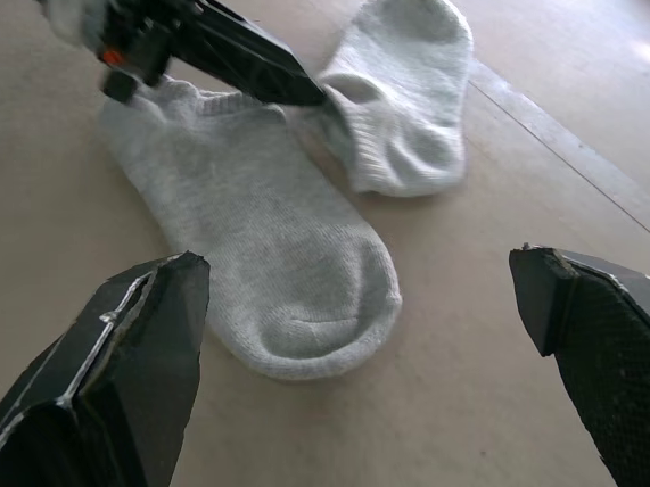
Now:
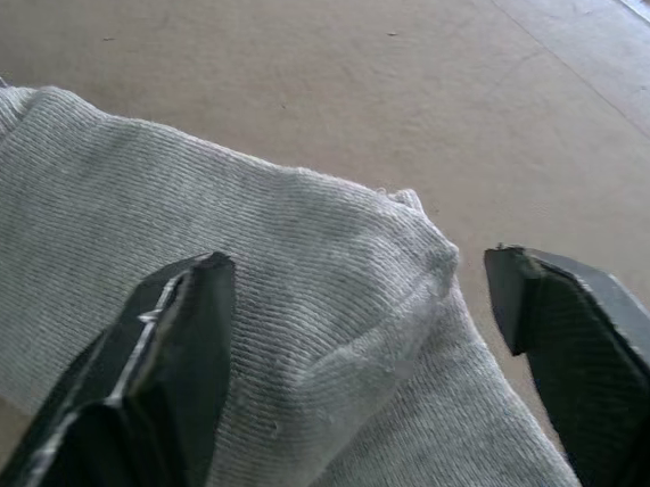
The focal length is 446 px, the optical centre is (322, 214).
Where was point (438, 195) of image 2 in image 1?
hidden
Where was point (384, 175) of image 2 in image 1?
hidden
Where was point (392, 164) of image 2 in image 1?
hidden
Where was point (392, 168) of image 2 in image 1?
hidden
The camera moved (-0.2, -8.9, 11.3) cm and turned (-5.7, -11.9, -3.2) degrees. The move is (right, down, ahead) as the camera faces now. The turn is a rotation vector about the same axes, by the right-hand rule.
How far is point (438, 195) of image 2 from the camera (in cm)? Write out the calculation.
Match in image 1: hidden, so can't triangulate
Estimated depth ≈ 12.7 cm
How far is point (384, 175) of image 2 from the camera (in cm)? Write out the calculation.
Match in image 1: hidden, so can't triangulate
Estimated depth ≈ 12.9 cm
